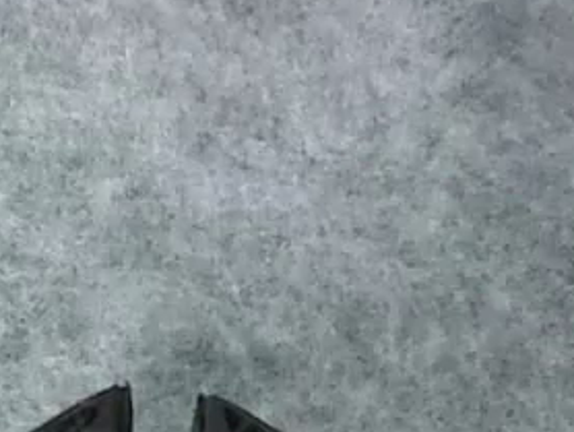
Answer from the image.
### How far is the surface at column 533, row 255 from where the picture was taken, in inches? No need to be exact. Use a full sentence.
In this image, the depth of the surface at column 533, row 255 is roughly 6in.

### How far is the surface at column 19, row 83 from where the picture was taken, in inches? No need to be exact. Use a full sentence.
In this image, the depth of the surface at column 19, row 83 is roughly 6in.

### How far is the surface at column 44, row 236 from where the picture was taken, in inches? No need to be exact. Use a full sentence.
In this image, the depth of the surface at column 44, row 236 is roughly 6in.

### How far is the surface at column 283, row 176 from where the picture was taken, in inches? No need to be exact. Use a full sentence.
In this image, the depth of the surface at column 283, row 176 is roughly 6in.

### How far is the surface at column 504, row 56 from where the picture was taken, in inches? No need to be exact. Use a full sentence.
In this image, the depth of the surface at column 504, row 56 is roughly 6in.

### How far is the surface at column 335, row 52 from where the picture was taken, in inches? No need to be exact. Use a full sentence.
In this image, the depth of the surface at column 335, row 52 is roughly 6in.

